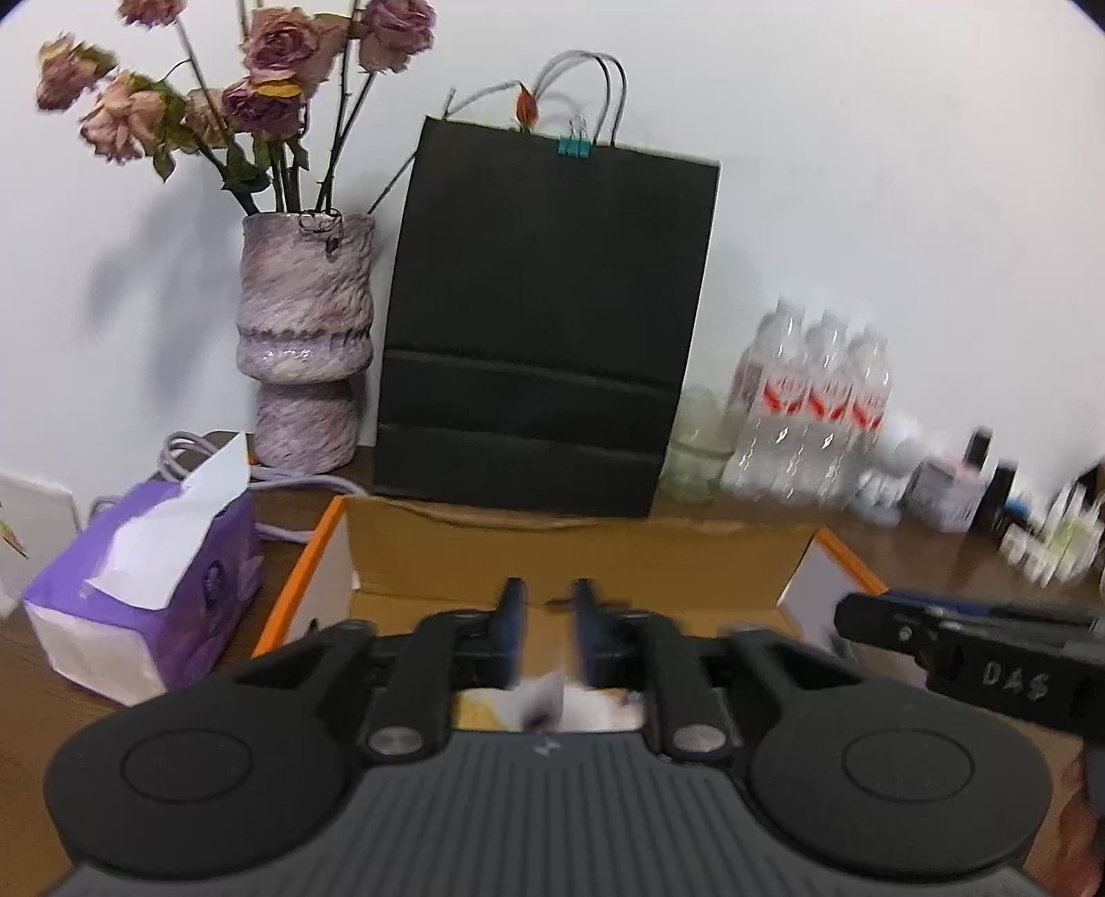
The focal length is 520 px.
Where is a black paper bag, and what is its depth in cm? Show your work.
Location: (546, 285)
Edges: (389, 302), (688, 350)
Size in pixels = √((688 − 389)² + (350 − 302)²) = 303 px
True size ≈ 25.0 cm
Distance = focal length × true size / size in pixels = 520 × 25.0 / 303 = 42.9 cm
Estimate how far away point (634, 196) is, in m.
0.376
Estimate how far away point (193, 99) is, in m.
0.279
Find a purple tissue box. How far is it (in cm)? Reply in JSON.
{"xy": [124, 652], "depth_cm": 16.1}
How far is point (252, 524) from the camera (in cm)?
28.3
